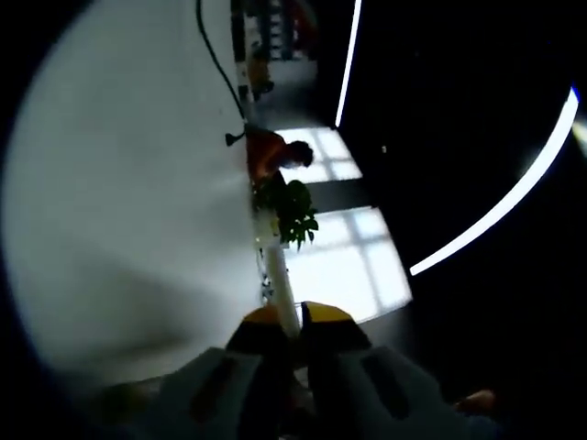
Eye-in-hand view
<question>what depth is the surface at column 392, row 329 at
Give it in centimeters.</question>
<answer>about 211.6 centimeters</answer>
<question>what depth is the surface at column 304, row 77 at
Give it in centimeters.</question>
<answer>about 393.9 centimeters</answer>
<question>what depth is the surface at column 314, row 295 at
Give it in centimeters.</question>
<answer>about 237.9 centimeters</answer>
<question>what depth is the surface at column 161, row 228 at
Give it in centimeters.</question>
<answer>about 13.1 centimeters</answer>
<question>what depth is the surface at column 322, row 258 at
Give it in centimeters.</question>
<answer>about 264.9 centimeters</answer>
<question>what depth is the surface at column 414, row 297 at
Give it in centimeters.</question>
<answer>about 235.6 centimeters</answer>
